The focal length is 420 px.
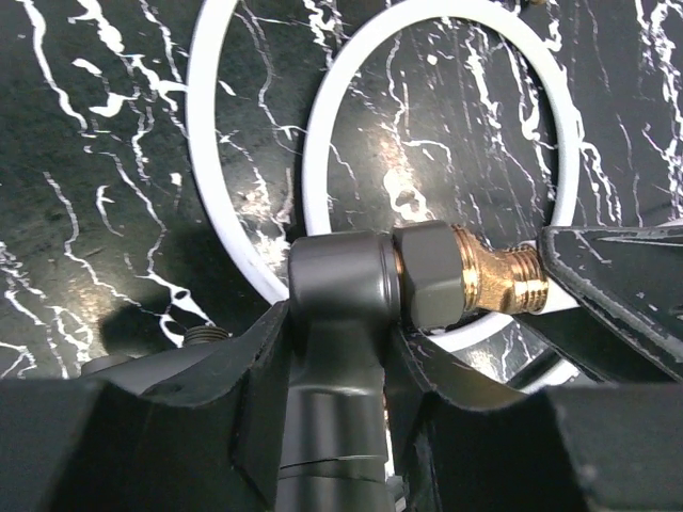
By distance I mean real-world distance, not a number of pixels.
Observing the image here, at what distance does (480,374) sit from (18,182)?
0.756 ft

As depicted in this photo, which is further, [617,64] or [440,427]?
[617,64]

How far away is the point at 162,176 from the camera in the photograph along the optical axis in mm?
228

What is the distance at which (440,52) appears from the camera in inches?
11.35

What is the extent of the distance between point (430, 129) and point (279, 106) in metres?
0.11

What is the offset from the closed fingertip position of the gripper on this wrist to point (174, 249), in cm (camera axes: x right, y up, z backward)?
(-9.3, 2.5, -8.5)

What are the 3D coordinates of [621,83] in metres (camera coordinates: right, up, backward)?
(0.246, 0.155, -0.363)

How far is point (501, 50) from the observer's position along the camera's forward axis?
0.31 meters

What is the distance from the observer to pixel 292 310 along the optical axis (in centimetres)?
11.0

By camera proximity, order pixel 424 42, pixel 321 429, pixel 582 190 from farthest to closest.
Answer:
pixel 582 190 > pixel 424 42 > pixel 321 429

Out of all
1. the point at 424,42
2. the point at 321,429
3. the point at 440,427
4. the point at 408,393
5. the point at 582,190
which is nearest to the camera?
the point at 440,427

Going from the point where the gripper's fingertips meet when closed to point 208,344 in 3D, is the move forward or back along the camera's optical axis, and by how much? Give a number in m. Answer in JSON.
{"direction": "forward", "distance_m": 0.023}

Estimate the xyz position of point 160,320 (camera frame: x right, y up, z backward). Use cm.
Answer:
(-10.4, -3.4, -23.6)

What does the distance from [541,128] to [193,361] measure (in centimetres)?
31.1

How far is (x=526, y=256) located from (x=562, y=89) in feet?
0.90

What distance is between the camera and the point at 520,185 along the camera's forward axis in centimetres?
32.9

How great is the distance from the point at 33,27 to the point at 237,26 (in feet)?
0.32

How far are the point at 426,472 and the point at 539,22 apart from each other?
1.176 feet

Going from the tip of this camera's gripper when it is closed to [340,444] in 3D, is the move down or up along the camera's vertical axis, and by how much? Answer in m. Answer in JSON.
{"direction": "down", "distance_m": 0.038}

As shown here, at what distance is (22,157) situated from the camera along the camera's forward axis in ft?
0.67

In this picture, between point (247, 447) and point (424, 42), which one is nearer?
point (247, 447)

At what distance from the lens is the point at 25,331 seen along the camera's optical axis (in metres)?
0.21

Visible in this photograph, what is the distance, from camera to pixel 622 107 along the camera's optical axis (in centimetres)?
36.7

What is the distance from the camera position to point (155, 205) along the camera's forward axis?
0.749 ft

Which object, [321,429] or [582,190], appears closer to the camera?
[321,429]

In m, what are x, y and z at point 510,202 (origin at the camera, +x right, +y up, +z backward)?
(0.132, 0.046, -0.327)

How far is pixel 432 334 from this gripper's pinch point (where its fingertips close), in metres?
0.18
